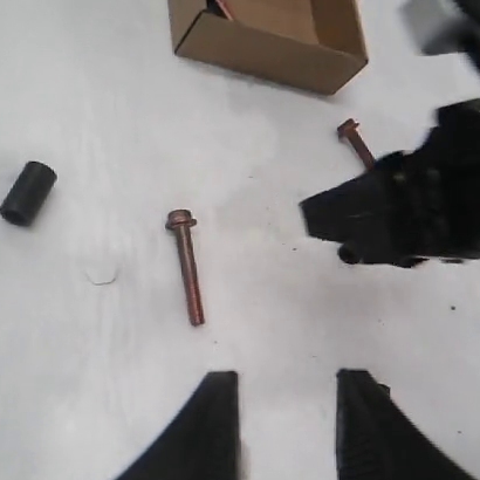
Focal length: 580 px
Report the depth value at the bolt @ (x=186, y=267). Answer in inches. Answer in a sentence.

The distance from the camera to the bolt @ (x=186, y=267) is 14.4 in.

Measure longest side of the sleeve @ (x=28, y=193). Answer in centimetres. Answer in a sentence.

The span of the sleeve @ (x=28, y=193) along its longest direction is 3.9 cm.

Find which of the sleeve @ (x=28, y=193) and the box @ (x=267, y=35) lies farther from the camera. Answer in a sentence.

From the camera's viewpoint, the farther of the sleeve @ (x=28, y=193) and the box @ (x=267, y=35) is the box.

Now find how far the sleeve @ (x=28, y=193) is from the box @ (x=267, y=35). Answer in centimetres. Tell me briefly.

The box @ (x=267, y=35) and the sleeve @ (x=28, y=193) are 21.1 cm apart.

